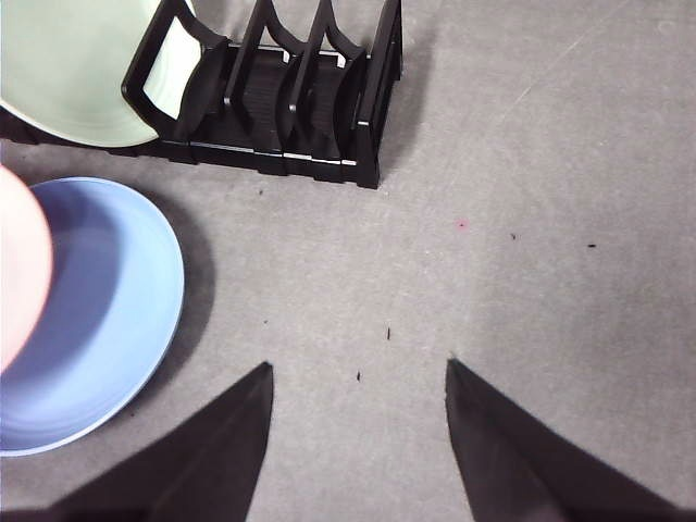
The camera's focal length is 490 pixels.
(1) Quick question: the rack near (298, 108) or the pink plate near (25, 234), which is closer to the gripper's fingertips?
Solution: the rack
(2) quick check: the blue plate near (100, 339) to the left of gripper? (yes/no)
Solution: yes
(3) Which direction in the image, down or up, should the blue plate near (100, 339) be moved toward the rack near (298, 108)?
Solution: up
